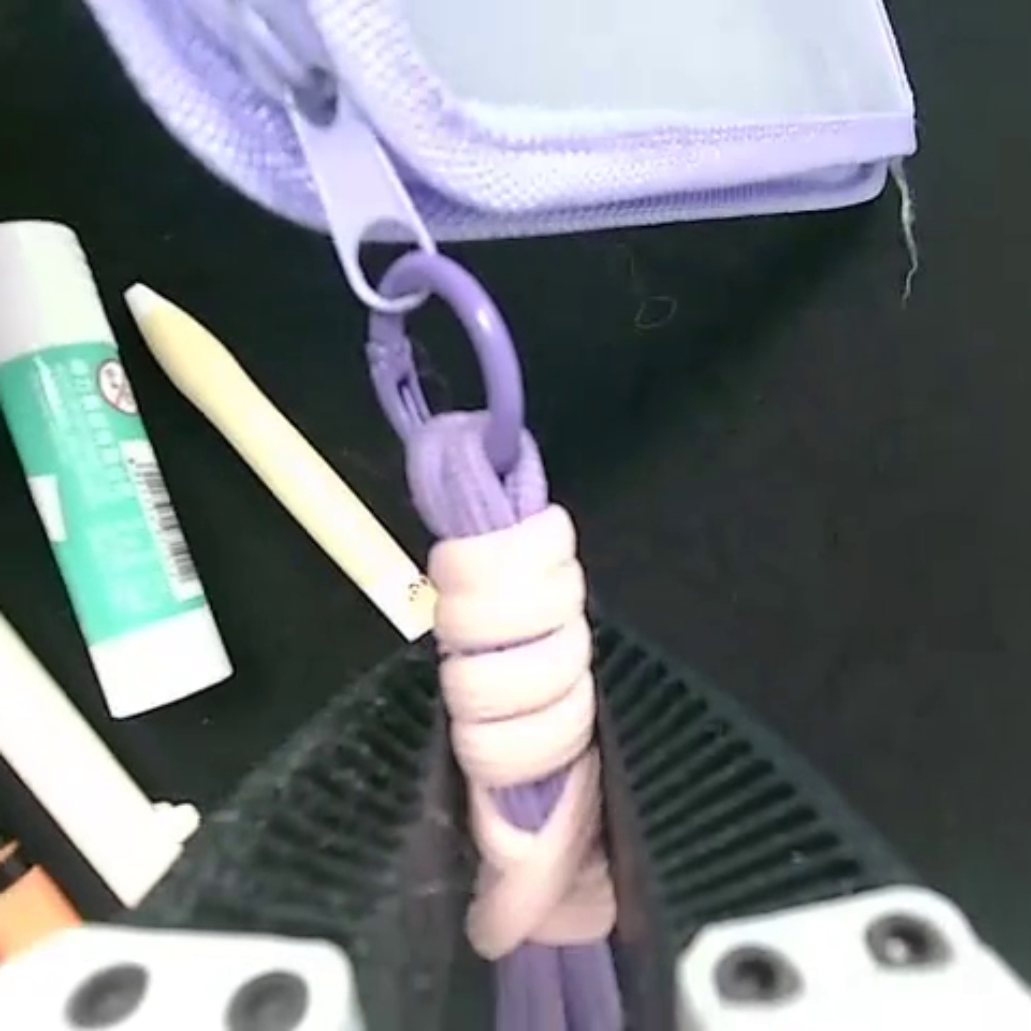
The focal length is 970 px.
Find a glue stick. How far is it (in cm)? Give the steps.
Pixel: (22, 278)
Endpoints: (3, 224), (175, 699)
Span in pixels = √((175 - 3)² + (699 - 224)²) = 505 px
True span ≈ 8.4 cm
Depth = focal length × true span / span in pixels = 970 × 8.4 / 505 = 16.1 cm
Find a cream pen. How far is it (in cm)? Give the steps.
Pixel: (194, 359)
Endpoints: (260, 476), (303, 437)
Span in pixels = √((303 - 260)² + (476 - 437)²) = 58 px
True span ≈ 1.1 cm
Depth = focal length × true span / span in pixels = 970 × 1.1 / 58 = 18.4 cm
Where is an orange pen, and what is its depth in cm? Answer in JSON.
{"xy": [11, 903], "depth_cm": 16.0}
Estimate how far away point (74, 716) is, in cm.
16.7
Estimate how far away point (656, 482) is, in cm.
22.1
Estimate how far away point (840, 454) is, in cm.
24.4
